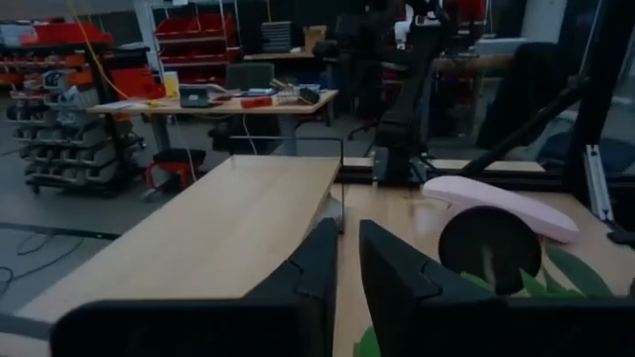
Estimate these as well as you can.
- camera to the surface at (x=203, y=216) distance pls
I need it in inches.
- around 15 in
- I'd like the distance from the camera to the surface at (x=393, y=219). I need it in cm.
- around 64 cm
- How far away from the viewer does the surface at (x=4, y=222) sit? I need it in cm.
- around 265 cm
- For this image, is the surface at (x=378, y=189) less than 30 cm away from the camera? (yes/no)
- no
